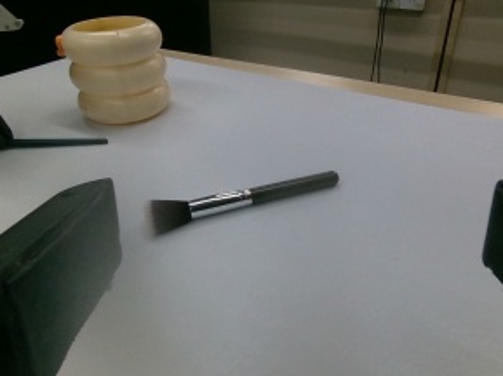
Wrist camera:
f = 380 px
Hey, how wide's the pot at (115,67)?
It's about 100 mm across.
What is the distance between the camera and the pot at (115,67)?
377 mm, roughly.
